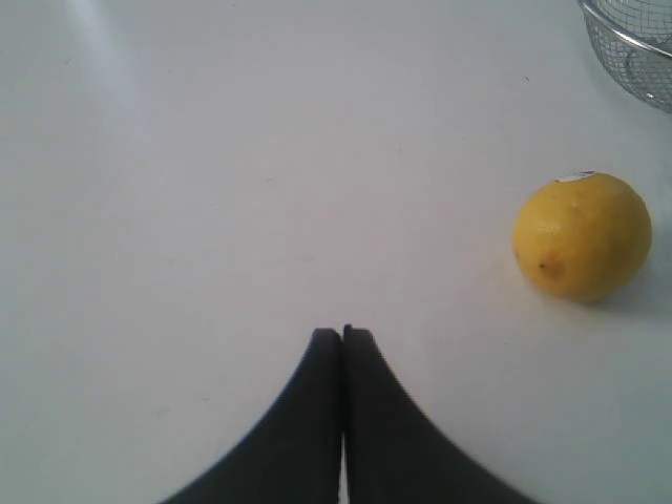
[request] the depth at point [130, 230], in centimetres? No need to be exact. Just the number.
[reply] 30
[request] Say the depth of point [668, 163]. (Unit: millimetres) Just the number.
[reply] 315
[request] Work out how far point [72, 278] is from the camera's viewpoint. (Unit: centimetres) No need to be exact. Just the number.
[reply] 28
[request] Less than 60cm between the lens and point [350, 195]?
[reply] yes
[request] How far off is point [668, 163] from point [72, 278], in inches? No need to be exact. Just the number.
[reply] 14
